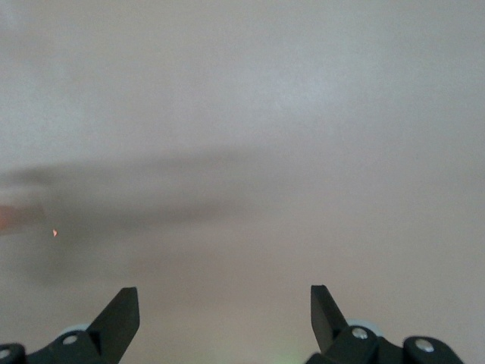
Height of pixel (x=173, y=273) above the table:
0.0 inches
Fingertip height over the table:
17.0 inches
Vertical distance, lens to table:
22.7 inches
